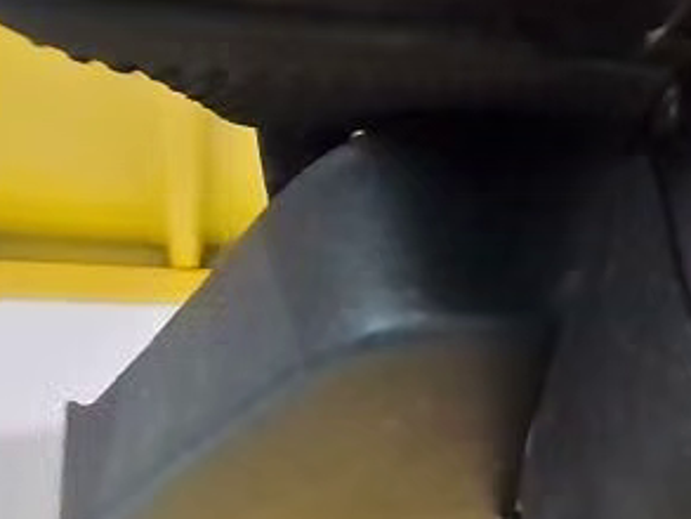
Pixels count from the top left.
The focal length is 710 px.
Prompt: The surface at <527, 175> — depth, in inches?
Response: 3.3 in.

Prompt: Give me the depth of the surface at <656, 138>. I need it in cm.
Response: 6.6 cm.

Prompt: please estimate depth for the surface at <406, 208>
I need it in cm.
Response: 8.5 cm.

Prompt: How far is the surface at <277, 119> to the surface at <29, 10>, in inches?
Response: 1.1 in.

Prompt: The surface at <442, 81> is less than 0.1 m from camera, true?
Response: Yes.

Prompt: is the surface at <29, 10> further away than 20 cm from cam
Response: No.

